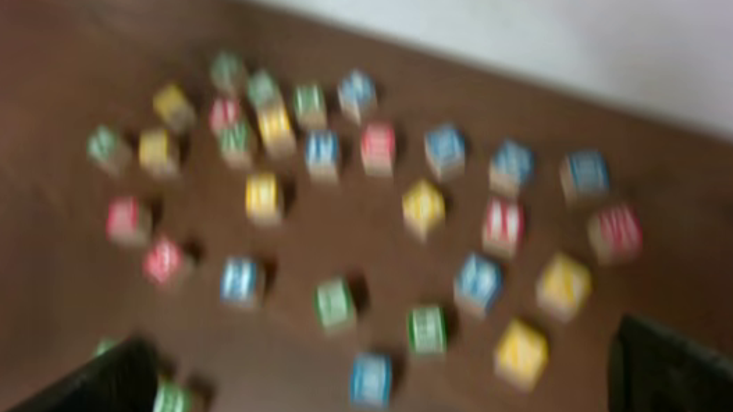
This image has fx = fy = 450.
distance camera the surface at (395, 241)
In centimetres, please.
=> 44.4
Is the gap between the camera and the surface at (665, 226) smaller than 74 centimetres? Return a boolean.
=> True
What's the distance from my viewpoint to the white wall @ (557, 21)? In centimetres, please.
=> 42.4
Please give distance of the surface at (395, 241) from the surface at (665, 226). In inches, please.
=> 10.0
